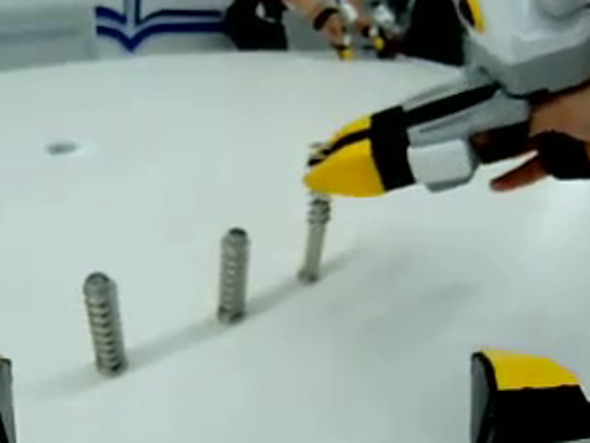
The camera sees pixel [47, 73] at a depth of 0.79 meters.
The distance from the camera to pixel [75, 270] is 0.26 meters.
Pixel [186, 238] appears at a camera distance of 0.32 meters.
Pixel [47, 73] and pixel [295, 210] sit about 0.75 meters from each other.
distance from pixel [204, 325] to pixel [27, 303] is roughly 0.11 meters
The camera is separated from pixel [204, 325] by 0.24 meters.
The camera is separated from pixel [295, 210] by 0.38 meters.
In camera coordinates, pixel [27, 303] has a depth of 0.22 meters.
